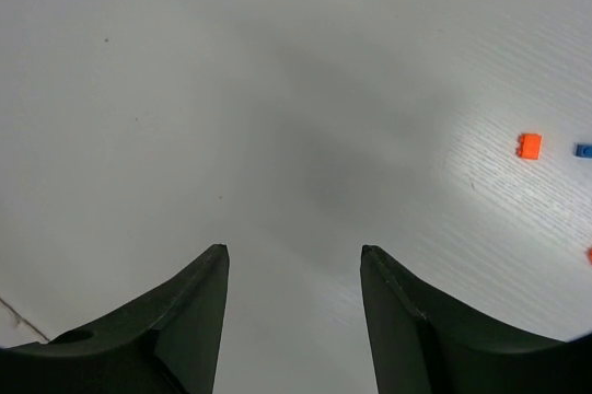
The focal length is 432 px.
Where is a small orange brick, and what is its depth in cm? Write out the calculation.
Pixel: (530, 144)
Endpoints: (528, 159), (530, 133)
Size in pixels = √((530 − 528)² + (159 − 133)²) = 26 px
Physical size ≈ 1.7 cm
Distance from the camera = focal length × physical size / size in pixels = 432 × 1.7 / 26 = 28.2 cm
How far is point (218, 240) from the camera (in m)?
0.352
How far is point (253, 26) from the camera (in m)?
0.319
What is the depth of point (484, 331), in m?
0.075
